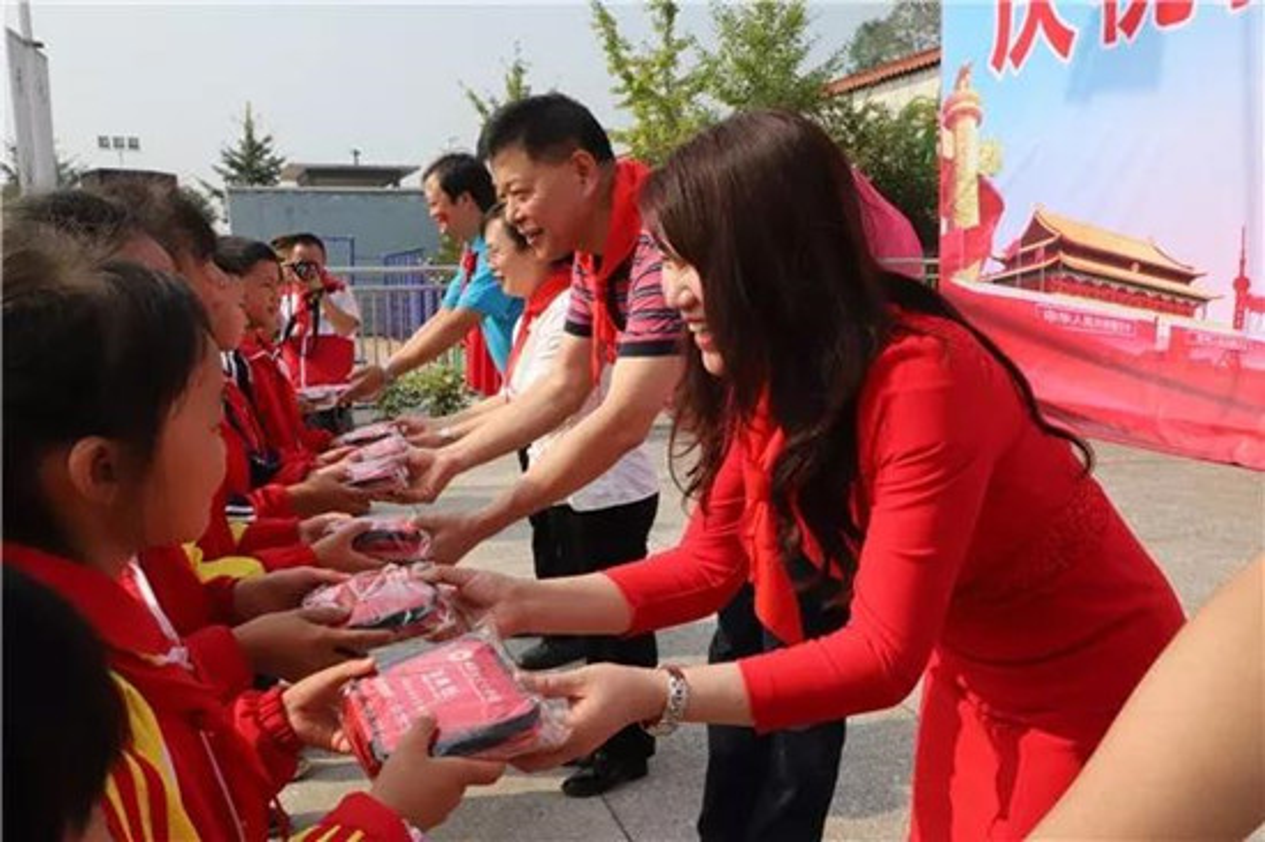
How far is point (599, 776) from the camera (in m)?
3.199
